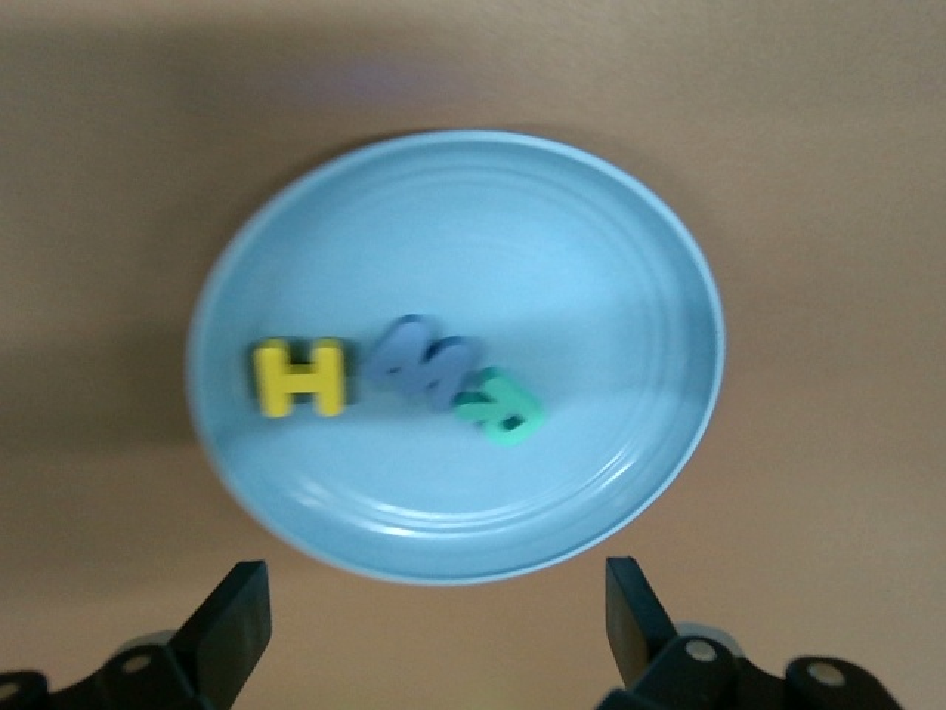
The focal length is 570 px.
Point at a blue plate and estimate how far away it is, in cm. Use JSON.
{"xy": [518, 240], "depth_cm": 20.5}
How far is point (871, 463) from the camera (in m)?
0.29
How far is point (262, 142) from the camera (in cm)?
18.5
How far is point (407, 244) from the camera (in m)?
0.20
